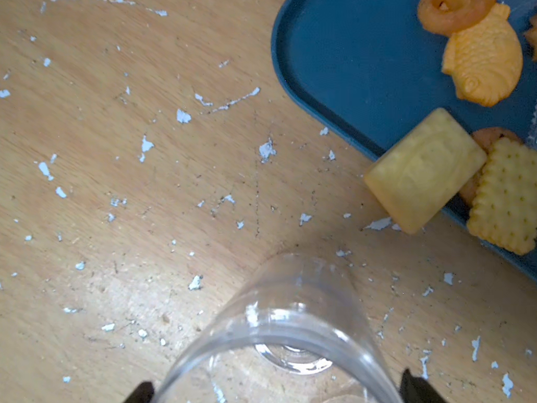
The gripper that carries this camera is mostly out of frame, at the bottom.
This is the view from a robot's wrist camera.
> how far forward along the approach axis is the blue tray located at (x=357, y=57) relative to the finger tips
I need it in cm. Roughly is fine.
14 centimetres
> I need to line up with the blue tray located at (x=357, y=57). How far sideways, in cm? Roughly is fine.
right: 4 centimetres
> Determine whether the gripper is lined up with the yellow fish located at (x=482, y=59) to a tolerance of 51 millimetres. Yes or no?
no
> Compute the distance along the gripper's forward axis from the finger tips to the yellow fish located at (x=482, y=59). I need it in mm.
124 millimetres
